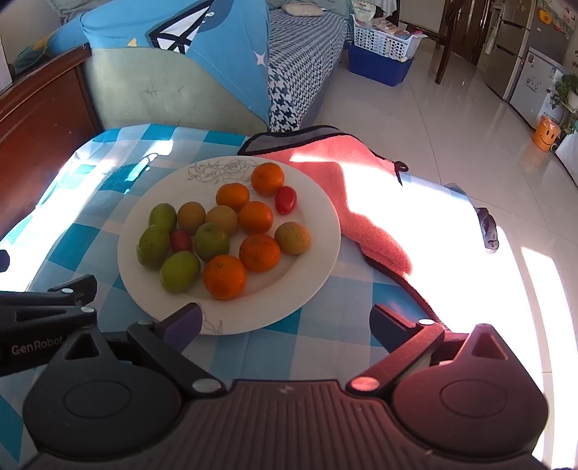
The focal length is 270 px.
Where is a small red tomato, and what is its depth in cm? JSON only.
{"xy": [285, 198], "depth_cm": 24.7}
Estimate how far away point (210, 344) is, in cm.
18.1
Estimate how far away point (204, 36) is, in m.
0.247
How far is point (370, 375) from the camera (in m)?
0.060
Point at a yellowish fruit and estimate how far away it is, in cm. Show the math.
Position in the image: (223, 216)
Endpoints: (209, 210), (238, 226)
Span in the image = √((238 - 209)² + (226 - 210)²) = 33 px
True span ≈ 2.9 cm
Distance from the camera = focal length · true span / span in the image = 270 · 2.9 / 33 = 23.7 cm
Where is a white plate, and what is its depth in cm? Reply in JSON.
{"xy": [274, 294], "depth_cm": 19.8}
